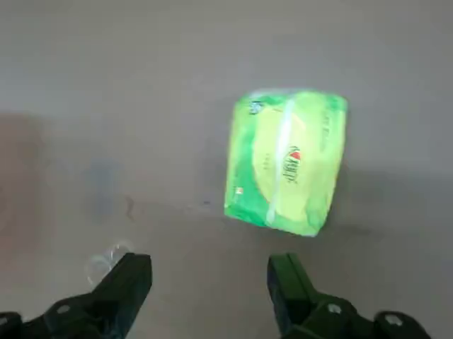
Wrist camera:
For the green tissue pack at (287,140), the width is 10.6 centimeters.
Measured from the camera, the green tissue pack at (287,140) is 25.0 centimeters away.
